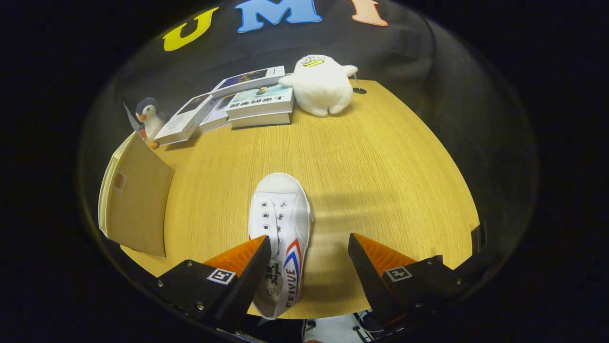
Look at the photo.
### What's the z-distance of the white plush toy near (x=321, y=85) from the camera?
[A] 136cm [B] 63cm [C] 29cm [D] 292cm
[C]

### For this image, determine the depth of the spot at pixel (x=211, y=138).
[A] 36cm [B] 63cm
[A]

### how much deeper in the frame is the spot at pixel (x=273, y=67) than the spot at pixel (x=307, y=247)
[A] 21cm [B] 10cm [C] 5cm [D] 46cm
[A]

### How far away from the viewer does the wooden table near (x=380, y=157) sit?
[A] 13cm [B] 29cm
[B]

